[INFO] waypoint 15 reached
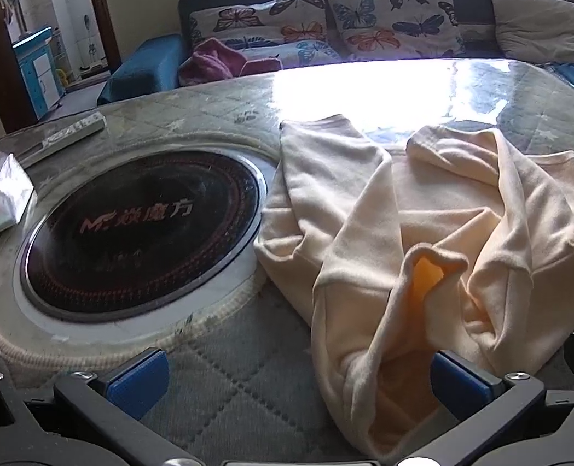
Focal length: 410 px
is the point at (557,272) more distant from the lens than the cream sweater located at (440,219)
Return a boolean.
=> False
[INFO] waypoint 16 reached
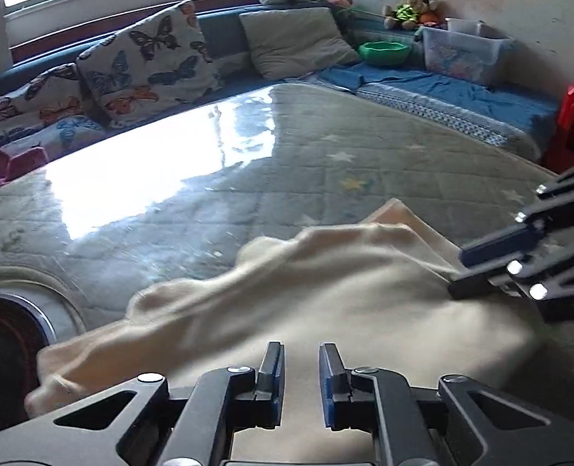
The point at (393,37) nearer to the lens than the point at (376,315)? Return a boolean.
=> False
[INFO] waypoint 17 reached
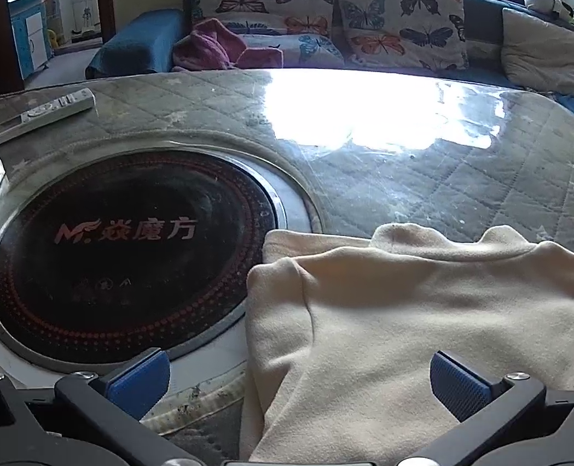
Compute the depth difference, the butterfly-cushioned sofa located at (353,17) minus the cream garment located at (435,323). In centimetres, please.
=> ~140.1cm.
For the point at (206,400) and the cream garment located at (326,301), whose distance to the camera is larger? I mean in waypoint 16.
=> The cream garment located at (326,301).
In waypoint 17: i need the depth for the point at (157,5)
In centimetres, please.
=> ~167.9cm.
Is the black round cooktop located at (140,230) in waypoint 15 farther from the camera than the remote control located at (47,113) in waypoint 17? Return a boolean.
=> False
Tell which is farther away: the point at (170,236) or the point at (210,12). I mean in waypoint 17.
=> The point at (210,12).
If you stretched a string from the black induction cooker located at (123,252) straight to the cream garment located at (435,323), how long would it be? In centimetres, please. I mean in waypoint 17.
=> ~20.7cm.
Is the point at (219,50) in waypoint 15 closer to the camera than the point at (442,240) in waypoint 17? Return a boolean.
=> False
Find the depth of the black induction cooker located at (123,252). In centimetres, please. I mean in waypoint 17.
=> ~26.8cm.
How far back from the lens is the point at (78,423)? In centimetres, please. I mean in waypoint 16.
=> ~7.3cm.
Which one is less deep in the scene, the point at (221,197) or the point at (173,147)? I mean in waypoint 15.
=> The point at (221,197).
